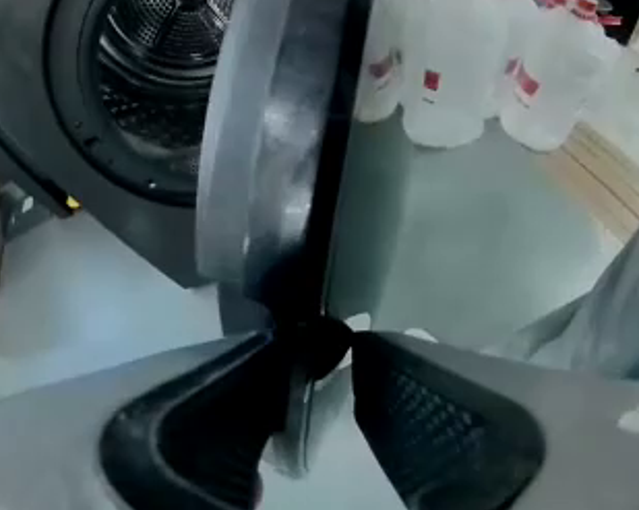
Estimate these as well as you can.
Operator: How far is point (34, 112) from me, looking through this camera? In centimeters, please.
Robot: 25.6 cm
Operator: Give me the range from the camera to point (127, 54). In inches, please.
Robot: 11.0 in
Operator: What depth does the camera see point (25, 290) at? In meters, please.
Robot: 0.802 m
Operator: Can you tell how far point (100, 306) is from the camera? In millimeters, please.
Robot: 776 mm
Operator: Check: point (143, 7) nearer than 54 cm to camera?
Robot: yes
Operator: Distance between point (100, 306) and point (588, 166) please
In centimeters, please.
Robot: 159.2 cm
